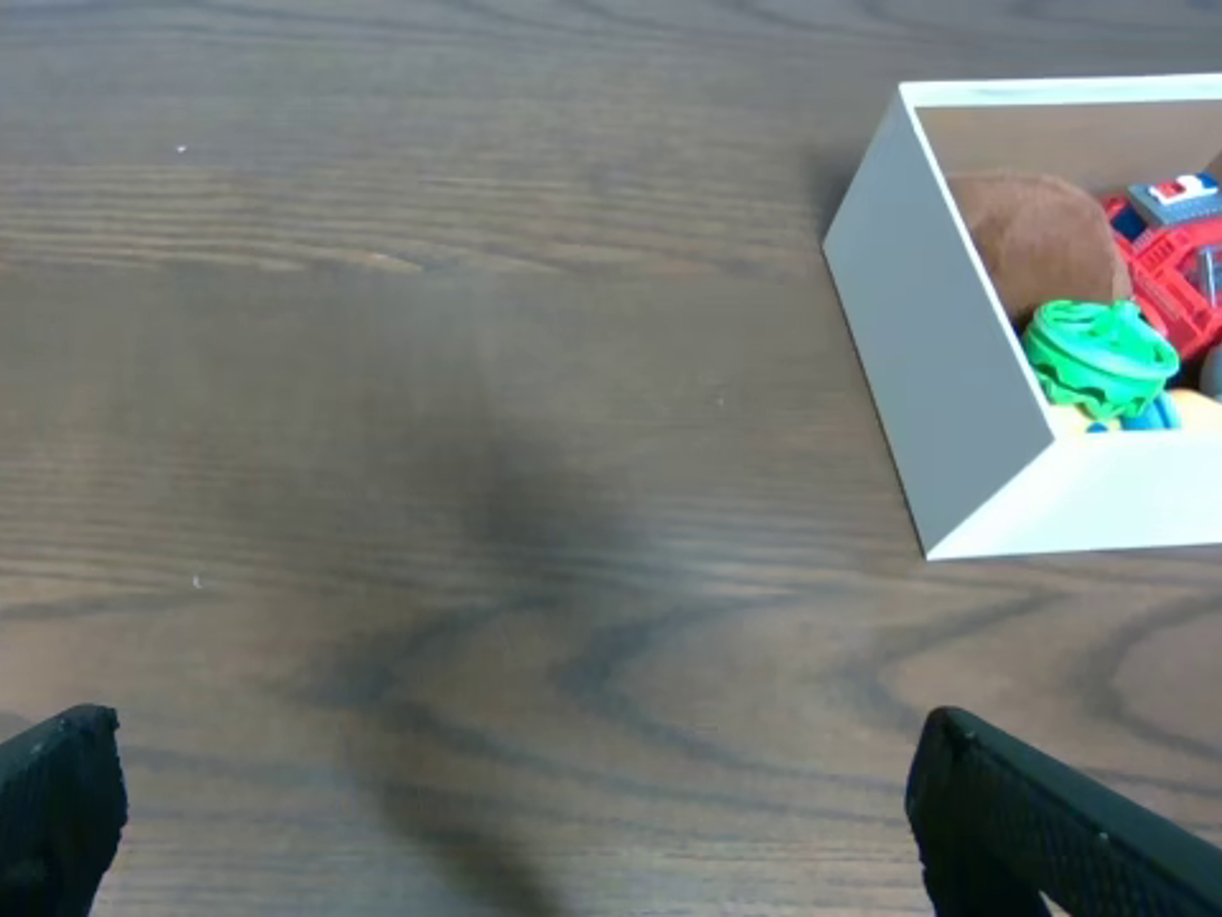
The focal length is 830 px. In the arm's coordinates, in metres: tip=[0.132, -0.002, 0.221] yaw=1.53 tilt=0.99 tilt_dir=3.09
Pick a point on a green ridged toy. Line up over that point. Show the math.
Green ridged toy: at (1101, 357)
Where the gripper would land: (488, 881)
Error right in the image ≈ 0.223 m
Error up in the image ≈ 0.170 m
Image right, in the arm's axes = (cos(yaw), sin(yaw)) = (cos(1.53), sin(1.53)) = (0.041, 0.999)
Image up, in the arm's axes = (-sin(yaw), cos(yaw)) = (-0.999, 0.041)
Move = error right × image right + error up × image up = 0.223 × (0.041, 0.999) + 0.170 × (-0.999, 0.041) = (-0.161, 0.230) m
Goal = tip + move = (0.132, -0.002) + (-0.161, 0.230) = (-0.029, 0.228) m
Length of the move = √((-0.161)² + 0.230²) = 0.281 m
Already lined up (within 0.02 m)? 0.281 ≥ 0.02, so no
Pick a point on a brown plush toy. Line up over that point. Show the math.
Brown plush toy: at (1039, 227)
Where the gripper would land: (488, 881)
Error right in the image ≈ 0.223 m
Error up in the image ≈ 0.238 m
Image right, in the arm's axes = (cos(yaw), sin(yaw)) = (cos(1.53), sin(1.53)) = (0.041, 0.999)
Image up, in the arm's axes = (-sin(yaw), cos(yaw)) = (-0.999, 0.041)
Move = error right × image right + error up × image up = 0.223 × (0.041, 0.999) + 0.238 × (-0.999, 0.041) = (-0.229, 0.233) m
Goal = tip + move = (0.132, -0.002) + (-0.229, 0.233) = (-0.097, 0.231) m
Length of the move = √((-0.229)² + 0.233²) = 0.327 m
Already lined up (within 0.02 m)? 0.327 ≥ 0.02, so no
